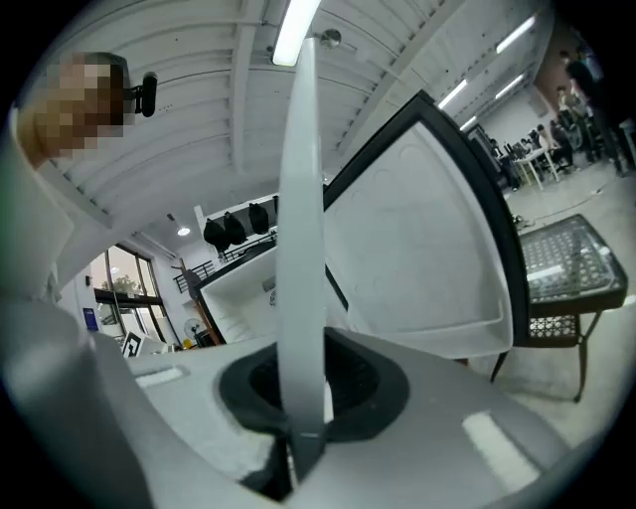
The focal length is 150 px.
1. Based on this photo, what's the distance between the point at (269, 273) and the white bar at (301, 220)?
60.0 centimetres
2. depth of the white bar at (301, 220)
8.0 centimetres
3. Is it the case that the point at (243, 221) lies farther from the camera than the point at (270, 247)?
Yep
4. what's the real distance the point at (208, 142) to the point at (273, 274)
184.3 centimetres
